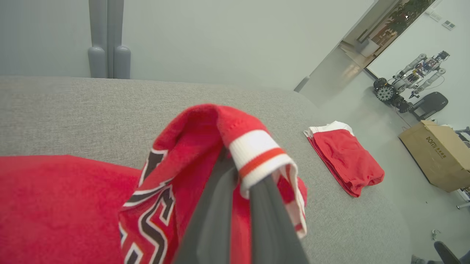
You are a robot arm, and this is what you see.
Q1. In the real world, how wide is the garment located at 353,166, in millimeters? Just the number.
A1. 140

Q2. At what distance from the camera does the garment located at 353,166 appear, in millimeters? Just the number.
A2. 358

